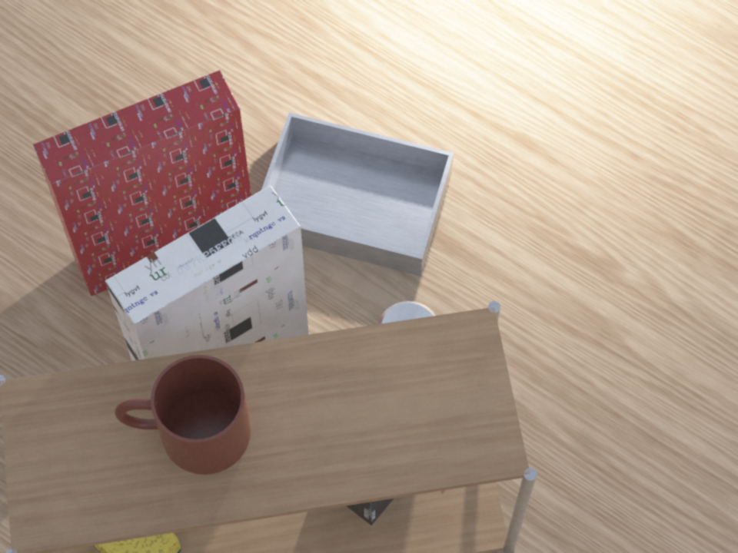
**Question:** I'm wondering how far the box at column 217, row 284 is from the spot at column 717, row 37. (in metres)
**Answer:** 0.79 m

**Question:** Quick one: the mug at column 196, row 413 nearer the lens than the tray at column 360, row 191? Answer yes or no.
**Answer:** yes

**Question:** What's the distance to the box at column 217, row 284 from the camera position in metres?
**Answer:** 1.56 m

**Question:** Please report the distance between the lens and the spot at column 717, row 37. (in metres)
**Answer:** 2.02 m

**Question:** Distance, the tray at column 360, row 191 to the mug at column 196, row 413 in metres?
**Answer:** 0.47 m

